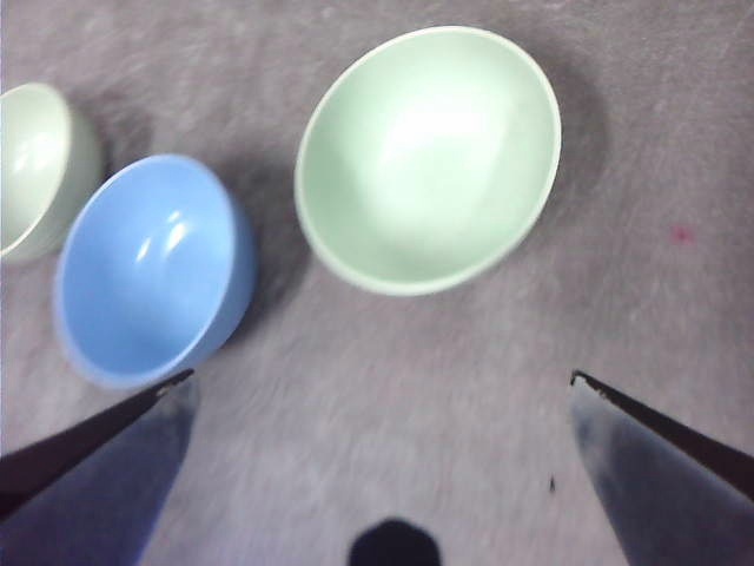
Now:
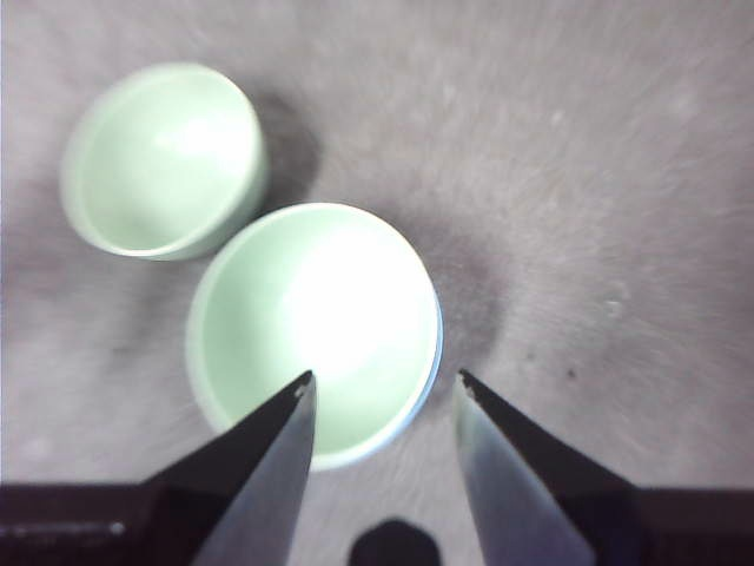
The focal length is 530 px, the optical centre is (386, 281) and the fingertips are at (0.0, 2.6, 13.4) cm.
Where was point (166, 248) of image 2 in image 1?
[14, 240]
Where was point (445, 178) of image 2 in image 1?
[251, 102]
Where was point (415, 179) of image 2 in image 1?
[227, 113]
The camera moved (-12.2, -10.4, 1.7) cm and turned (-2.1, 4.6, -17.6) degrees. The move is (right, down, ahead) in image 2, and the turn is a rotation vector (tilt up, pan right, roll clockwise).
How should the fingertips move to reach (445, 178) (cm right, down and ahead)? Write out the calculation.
Match in image 1: (251, 102)
Lens distortion: small
With the camera's turn undone = (251, 102) rotated by (2.1, -4.6, 17.6) degrees = (269, 36)
Disparity in x = 269 - 445 = -176 px
Pixels from centre = 269 - 386 = -117 px
Depth = (focal length · move right - pixels from centre · move ahead) / disparity = (530 · (-12.2) - (-117) · 1.7) / (-176) = (-6466 - (-198.9)) / (-176) = -6267.1 / (-176) = 35.6 cm
Right of the camera = (x - centre x) · depth / focal length = (445 - 386) · 35.6 / 530 = 4.0 cm
Down from the camera = (y - centre y) · depth / focal length = (178 - 281) · 35.6 / 530 = -6.9 cm
From the fingertips = (right, down, depth) - fingertips = (4.0, -6.9, 35.6) - (0.0, 2.6, 13.4) = (4.0, -9.5, 22.2) cm
Would the fingertips close on that exact spot? no
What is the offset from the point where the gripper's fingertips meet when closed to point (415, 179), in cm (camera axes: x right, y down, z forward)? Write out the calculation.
Match in image 1: (227, 113)
Lens distortion: small
With the camera's turn undone = (227, 113) rotated by (2.1, -4.6, 17.6) degrees = (242, 39)
Disparity in x = 242 - 415 = -173 px
Pixels from centre = 242 - 386 = -144 px
Depth = (focal length · move right - pixels from centre · move ahead) / disparity = (530 · (-12.2) - (-144) · 1.7) / (-173) = (-6466 - (-244.8)) / (-173) = -6221.2 / (-173) = 36.0 cm
Right of the camera = (x - centre x) · depth / focal length = (415 - 386) · 36.0 / 530 = 2.0 cm
Down from the camera = (y - centre y) · depth / focal length = (179 - 281) · 36.0 / 530 = -6.9 cm
From the fingertips = (right, down, depth) - fingertips = (2.0, -6.9, 36.0) - (0.0, 2.6, 13.4) = (2.0, -9.5, 22.6) cm
Would the fingertips close on that exact spot? no
